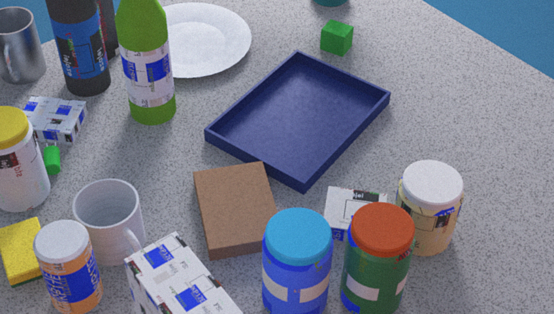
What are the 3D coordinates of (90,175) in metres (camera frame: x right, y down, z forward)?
(-0.285, 0.028, 1.115)

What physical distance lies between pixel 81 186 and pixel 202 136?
20.6cm

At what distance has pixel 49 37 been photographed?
2.476m

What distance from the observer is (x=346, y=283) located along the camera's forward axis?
0.922 m

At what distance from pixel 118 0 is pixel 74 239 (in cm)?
190.6

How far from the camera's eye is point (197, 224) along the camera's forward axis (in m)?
1.052

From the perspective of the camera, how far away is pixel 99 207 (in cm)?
103.1

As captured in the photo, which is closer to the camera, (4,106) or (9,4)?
(4,106)

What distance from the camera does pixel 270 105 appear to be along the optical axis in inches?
48.33

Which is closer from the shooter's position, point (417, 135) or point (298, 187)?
point (298, 187)

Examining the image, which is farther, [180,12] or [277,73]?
[180,12]

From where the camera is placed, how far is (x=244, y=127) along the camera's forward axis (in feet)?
3.905

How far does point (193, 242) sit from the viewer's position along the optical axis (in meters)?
1.030

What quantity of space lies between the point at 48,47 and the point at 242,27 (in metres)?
0.355

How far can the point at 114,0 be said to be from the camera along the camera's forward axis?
263.5cm

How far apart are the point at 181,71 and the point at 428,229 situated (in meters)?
0.534

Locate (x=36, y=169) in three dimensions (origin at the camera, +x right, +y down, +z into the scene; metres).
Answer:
(-0.339, 0.018, 1.028)
